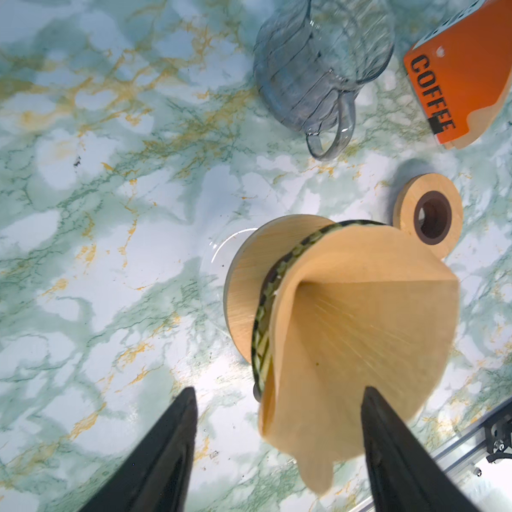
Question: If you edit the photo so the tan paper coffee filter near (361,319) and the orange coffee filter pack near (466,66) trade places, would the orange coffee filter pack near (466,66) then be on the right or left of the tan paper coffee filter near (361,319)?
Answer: left

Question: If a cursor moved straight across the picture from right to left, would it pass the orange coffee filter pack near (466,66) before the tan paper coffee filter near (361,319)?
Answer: yes

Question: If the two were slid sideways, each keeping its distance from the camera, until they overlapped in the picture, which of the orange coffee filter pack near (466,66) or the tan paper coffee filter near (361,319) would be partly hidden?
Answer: the orange coffee filter pack

